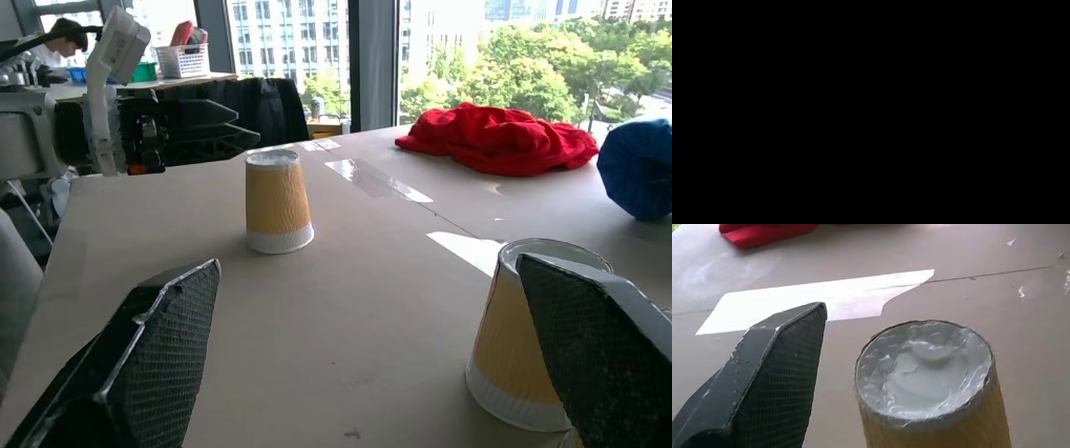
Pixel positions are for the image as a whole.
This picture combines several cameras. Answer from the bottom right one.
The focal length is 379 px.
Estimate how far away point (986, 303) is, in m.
0.290
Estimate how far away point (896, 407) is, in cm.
12.6
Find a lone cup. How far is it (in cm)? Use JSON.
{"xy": [933, 423], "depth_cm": 11.9}
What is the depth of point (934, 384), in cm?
13.2
